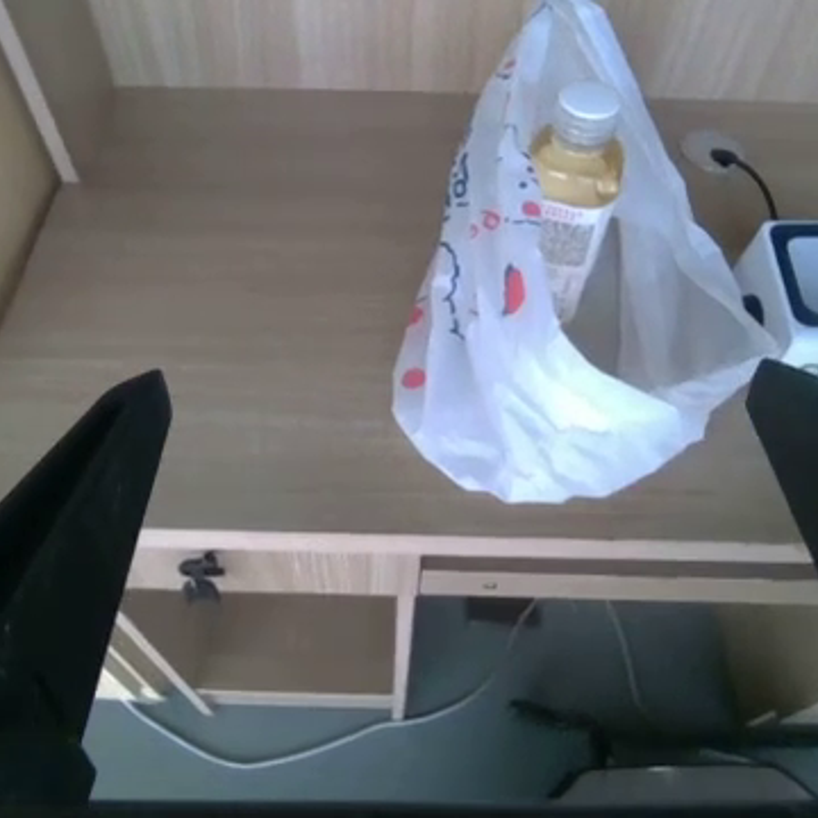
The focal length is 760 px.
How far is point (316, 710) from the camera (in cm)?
111.1
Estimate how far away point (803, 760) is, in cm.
109.3
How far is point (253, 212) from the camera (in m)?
0.643
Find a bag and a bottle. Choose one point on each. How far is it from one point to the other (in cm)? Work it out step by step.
Bag: pixel (546, 407), depth ≈ 42.0 cm
Bottle: pixel (576, 146), depth ≈ 44.7 cm
Difference across the image ≈ 15.8 cm
Depth difference = 44.7 - 42.0 = 2.7 cm
Straight-line distance = sqrt(difference across the image^2 + depth difference^2) = sqrt(15.8^2 + 2.7^2) = 16.0 cm
